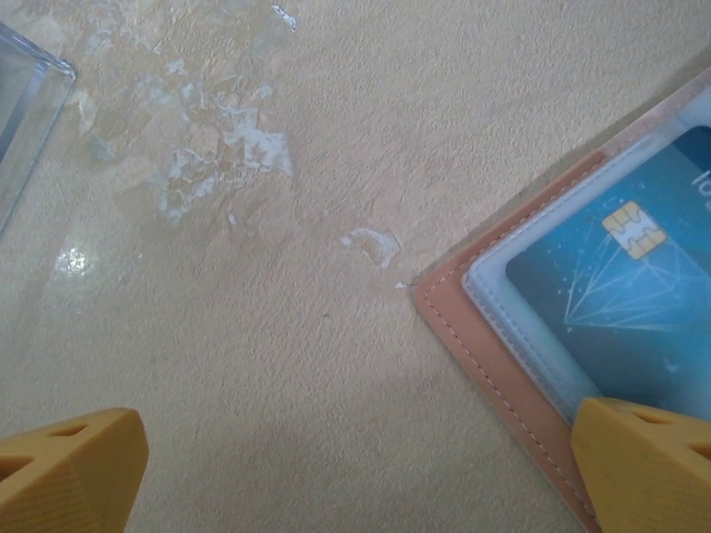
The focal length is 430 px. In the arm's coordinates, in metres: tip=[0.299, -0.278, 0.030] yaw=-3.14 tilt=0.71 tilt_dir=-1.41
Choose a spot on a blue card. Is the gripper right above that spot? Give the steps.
Blue card: pixel (616, 280)
Spot straight below the gripper: (361, 415)
Error right in the image ≈ 0.057 m
Error up in the image ≈ 0.030 m
Image right, in the arm's axes = (cos(yaw), sin(yaw)) = (cos(-3.14), sin(-3.14)) = (-1.000, -0.002)
Image up, in the arm's axes = (-sin(yaw), cos(yaw)) = (0.002, -1.000)
Move = error right × image right + error up × image up = 0.057 × (-1.000, -0.002) + 0.030 × (0.002, -1.000) = (-0.057, -0.030) m
Goal = tip + move = (0.299, -0.278) + (-0.057, -0.030) = (0.242, -0.308) m
Length of the move = √((-0.057)² + (-0.030)²) = 0.064 m
Lined up (within 0.02 m)? 0.064 ≥ 0.02, so no
